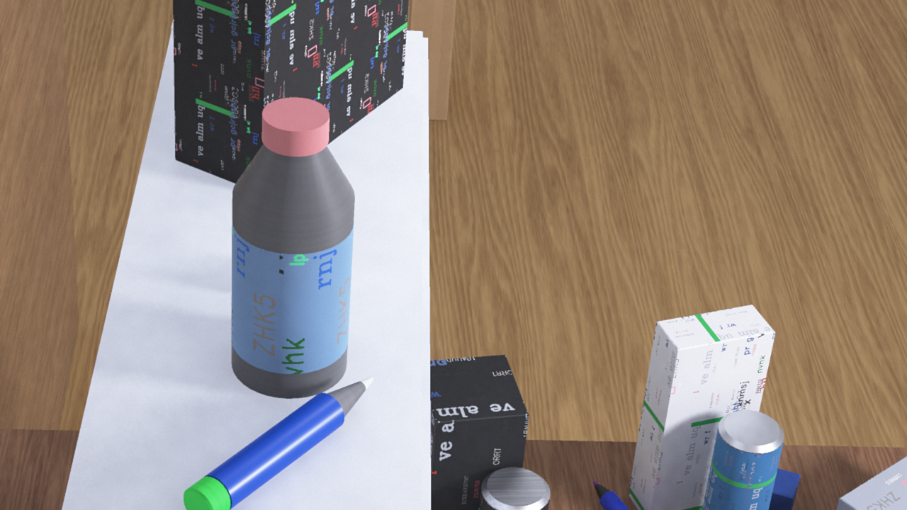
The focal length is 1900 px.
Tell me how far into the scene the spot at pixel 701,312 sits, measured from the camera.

3.19 m

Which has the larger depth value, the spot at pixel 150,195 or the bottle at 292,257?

the spot at pixel 150,195

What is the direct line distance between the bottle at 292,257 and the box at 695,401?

0.76 m

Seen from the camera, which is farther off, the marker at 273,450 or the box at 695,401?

the box

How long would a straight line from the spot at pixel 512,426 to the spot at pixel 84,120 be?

2.26 m

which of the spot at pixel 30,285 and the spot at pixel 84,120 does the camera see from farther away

the spot at pixel 84,120

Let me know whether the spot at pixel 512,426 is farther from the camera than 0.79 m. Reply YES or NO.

YES

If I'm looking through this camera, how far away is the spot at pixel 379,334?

0.95 m

